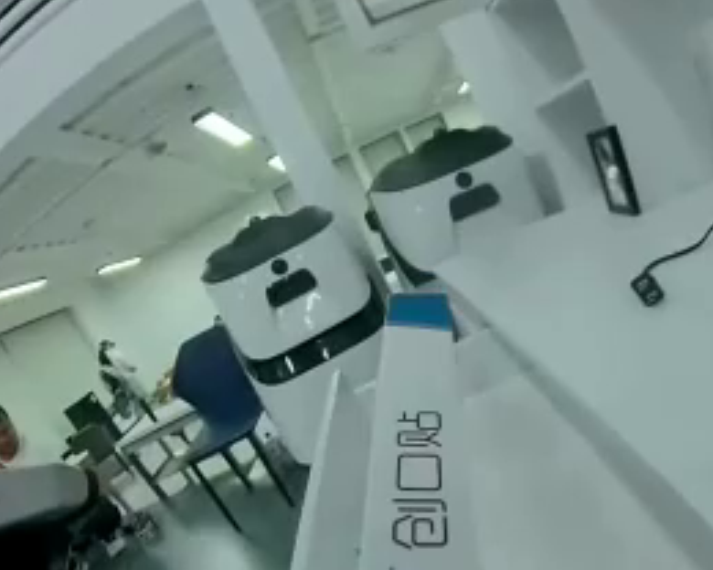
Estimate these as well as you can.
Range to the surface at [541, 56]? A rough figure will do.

84 cm.

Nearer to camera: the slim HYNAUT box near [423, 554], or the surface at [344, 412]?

The slim HYNAUT box near [423, 554].

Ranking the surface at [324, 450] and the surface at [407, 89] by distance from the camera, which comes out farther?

The surface at [407, 89].

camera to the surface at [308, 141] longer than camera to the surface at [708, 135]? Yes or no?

Yes.

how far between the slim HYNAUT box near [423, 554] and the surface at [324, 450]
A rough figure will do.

31 cm.

